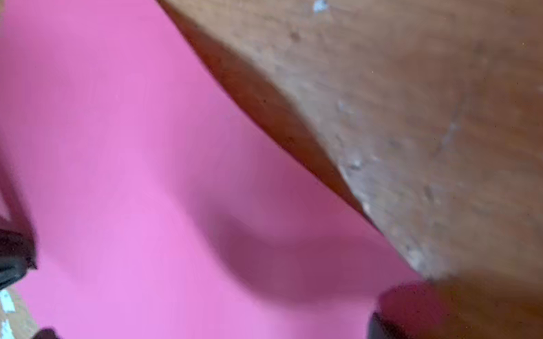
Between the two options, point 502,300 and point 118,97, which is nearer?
point 502,300

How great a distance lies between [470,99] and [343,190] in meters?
0.030

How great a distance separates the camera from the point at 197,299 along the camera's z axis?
0.132 meters

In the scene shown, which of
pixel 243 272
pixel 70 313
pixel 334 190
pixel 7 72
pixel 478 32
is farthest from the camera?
pixel 70 313

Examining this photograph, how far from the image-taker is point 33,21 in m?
0.134

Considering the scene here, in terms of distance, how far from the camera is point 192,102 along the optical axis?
11.2 cm

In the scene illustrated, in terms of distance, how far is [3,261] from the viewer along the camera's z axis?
0.162 metres

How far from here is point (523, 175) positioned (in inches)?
3.21

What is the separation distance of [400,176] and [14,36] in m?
0.127

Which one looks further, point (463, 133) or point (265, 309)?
point (265, 309)

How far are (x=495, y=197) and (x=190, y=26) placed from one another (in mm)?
70

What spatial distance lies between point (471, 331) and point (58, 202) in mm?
127

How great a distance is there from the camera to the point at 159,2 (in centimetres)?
10.7

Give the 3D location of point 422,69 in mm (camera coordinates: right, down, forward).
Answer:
(26, -17, 83)

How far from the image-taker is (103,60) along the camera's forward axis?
0.404 feet

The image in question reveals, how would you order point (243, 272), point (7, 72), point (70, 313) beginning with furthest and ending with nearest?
point (70, 313) > point (7, 72) > point (243, 272)

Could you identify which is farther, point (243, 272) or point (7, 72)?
point (7, 72)

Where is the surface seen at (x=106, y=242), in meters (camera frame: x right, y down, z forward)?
(-0.053, 0.021, 0.147)

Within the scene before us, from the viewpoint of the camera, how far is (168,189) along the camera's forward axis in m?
0.125

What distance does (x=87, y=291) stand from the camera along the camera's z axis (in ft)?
0.532

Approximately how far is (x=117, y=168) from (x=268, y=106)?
0.186 ft

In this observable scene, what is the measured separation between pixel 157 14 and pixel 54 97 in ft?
0.179

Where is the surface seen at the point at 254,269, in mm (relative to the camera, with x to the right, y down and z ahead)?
(-5, 22, 118)
